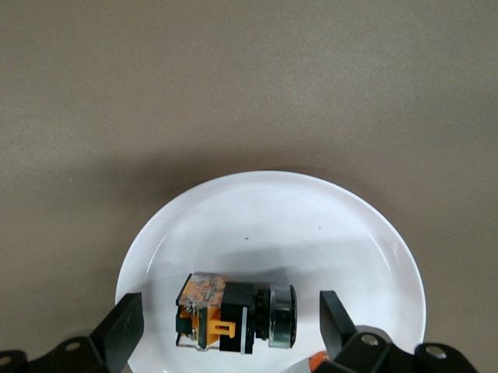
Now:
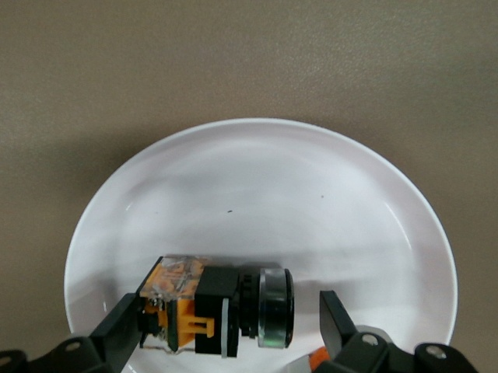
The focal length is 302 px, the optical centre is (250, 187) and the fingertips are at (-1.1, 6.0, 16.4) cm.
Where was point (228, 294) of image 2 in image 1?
[246, 303]
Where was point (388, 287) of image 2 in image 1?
[372, 297]
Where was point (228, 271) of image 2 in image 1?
[245, 286]
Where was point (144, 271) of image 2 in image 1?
[176, 285]
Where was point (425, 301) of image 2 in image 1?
[401, 308]
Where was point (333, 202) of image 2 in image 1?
[328, 232]
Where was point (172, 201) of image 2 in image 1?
[201, 230]
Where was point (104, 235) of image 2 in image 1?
[147, 255]
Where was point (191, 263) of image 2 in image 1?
[215, 279]
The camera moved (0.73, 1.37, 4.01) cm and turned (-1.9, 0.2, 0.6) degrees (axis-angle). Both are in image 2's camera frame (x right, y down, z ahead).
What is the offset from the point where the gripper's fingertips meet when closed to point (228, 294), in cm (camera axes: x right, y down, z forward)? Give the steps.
Match in image 1: (246, 303)
Lens distortion: small
Without the rotation = (246, 303) rotated by (1.9, -0.2, -0.6) degrees = (246, 292)
Disparity in x = 246 - 228 = 18 px
Pixels from centre = 246 - 250 = -4 px
Depth = (focal length × move right - pixels from centre × move ahead) / disparity = (302 × 0.73 - (-4) × 4.01) / 18 = (220.46 - (-16.04)) / 18 = 236.5 / 18 = 13.1 cm
Right of the camera = (x - centre x) × depth / focal length = (228 - 250) × 13.1 / 302 = -1.0 cm
Down from the camera = (y - centre y) × depth / focal length = (294 - 187) × 13.1 / 302 = 4.6 cm
Offset = (right, down, depth) - fingertips = (-1.0, 4.6, 13.1) - (-1.1, 6.0, 16.4) = (0.1, -1.4, -3.3) cm
Between the fingers? maybe
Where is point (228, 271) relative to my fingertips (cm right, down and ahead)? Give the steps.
Match in image 1: (245, 286)
Lens distortion: small
Without the rotation = (245, 286) rotated by (1.9, -0.2, -0.6) degrees = (245, 275)
Disparity in x = 245 - 228 = 17 px
Pixels from centre = 245 - 250 = -5 px
Depth = (focal length × move right - pixels from centre × move ahead) / disparity = (302 × 0.73 - (-5) × 4.01) / 17 = (220.46 - (-20.05)) / 17 = 240.51 / 17 = 14.1 cm
Right of the camera = (x - centre x) × depth / focal length = (228 - 250) × 14.1 / 302 = -1.0 cm
Down from the camera = (y - centre y) × depth / focal length = (271 - 187) × 14.1 / 302 = 3.9 cm
Offset = (right, down, depth) - fingertips = (-1.0, 3.9, 14.1) - (-1.1, 6.0, 16.4) = (0.1, -2.1, -2.3) cm
Between the fingers? no
